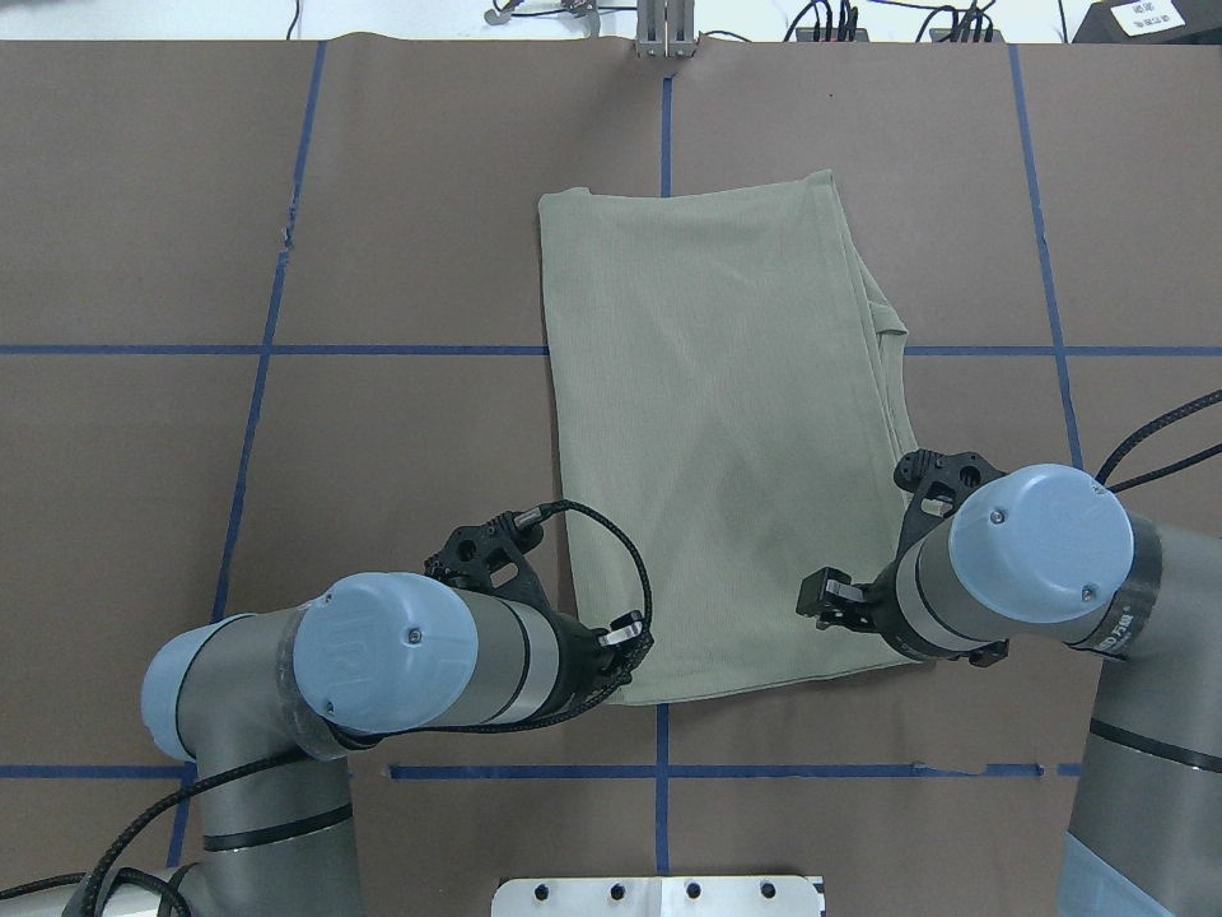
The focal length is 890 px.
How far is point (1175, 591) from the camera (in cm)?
44.5
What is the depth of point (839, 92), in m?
1.022
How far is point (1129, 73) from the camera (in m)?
1.028
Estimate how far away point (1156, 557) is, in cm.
44.9
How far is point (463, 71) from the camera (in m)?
1.026
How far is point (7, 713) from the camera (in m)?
0.763
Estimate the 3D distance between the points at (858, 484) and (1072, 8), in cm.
80.6
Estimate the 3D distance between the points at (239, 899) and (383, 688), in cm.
14.6
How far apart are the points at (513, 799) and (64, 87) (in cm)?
94.4
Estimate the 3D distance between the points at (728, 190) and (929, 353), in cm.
27.9
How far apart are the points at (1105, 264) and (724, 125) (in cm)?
43.8
